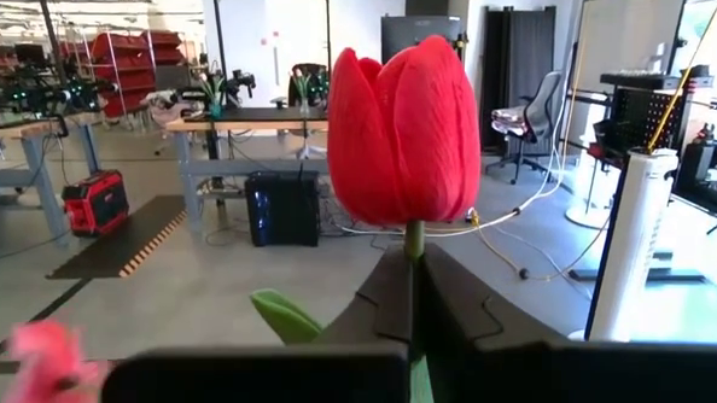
Estimate the real-world distance between the surface at <637, 281> and the red box at <97, 200>. Use a full sentence.
Answer:
The segment joining the surface at <637, 281> and the red box at <97, 200> has a length of 3.54 m.
Camera distance of the surface at <89, 288>? Use a full sentence.
Answer:
The camera is separated from the surface at <89, 288> by 2.39 m.
does the camera sit more than 2 m from the white post at <629, 245>
Answer:
no
Is the grey office chair at <537, 111> or is the red tulip at <403, 122> the farther one from the camera? Use a full sentence.
Answer:
Out of the grey office chair at <537, 111> and the red tulip at <403, 122>, the one further from the camera is the grey office chair.
Distance of the surface at <284, 204> from camera < 4 m?
Answer:
yes
If I'm looking through this camera, how far away is the red box at <97, 200>? Tell me briefly.
Answer:
The depth of the red box at <97, 200> is 3.11 m.
Which one is closer up, the surface at <716, 296> or the surface at <324, 168>? Use a full sentence.
Answer:
Comparing the surface at <716, 296> with the surface at <324, 168>, the nearer to the camera is the surface at <716, 296>.
What's the spatial distance between the grey office chair at <537, 111> and the red tulip at <403, 122>? Use a full sentence.
Answer:
Between the grey office chair at <537, 111> and the red tulip at <403, 122>, the distance is 4.22 m.
